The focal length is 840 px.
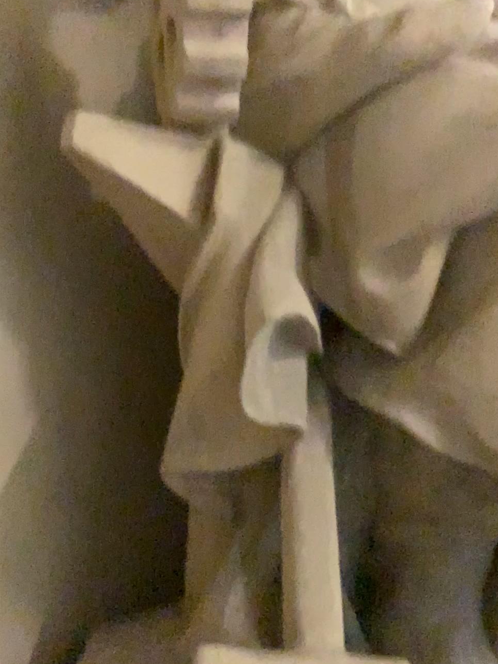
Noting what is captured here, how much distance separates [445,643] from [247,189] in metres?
0.93

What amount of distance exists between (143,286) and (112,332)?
164mm

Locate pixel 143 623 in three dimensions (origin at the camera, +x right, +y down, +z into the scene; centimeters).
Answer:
(-23, 64, 182)

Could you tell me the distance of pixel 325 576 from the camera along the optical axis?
4.47 feet

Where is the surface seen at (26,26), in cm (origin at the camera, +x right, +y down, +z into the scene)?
(-51, -70, 193)

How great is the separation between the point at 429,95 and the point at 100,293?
996mm

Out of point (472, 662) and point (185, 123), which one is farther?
point (185, 123)

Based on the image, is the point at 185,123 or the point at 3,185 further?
the point at 3,185

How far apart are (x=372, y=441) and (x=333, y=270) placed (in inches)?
13.8

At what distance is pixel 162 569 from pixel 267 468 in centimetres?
78

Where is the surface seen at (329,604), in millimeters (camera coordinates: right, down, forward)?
(130, 440, 1343)

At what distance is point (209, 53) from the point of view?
148 centimetres

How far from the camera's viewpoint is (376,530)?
1.67 m

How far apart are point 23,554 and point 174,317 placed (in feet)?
2.47

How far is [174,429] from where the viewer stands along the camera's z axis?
5.34 feet

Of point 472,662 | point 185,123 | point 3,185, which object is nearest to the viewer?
point 472,662

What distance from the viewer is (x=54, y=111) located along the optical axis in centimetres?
201

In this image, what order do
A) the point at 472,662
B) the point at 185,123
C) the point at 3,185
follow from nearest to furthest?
the point at 472,662, the point at 185,123, the point at 3,185

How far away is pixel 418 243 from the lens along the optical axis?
141 centimetres

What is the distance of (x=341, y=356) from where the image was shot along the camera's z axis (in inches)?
63.3

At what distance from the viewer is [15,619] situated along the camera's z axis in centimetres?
183

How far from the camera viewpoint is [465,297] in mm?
1424
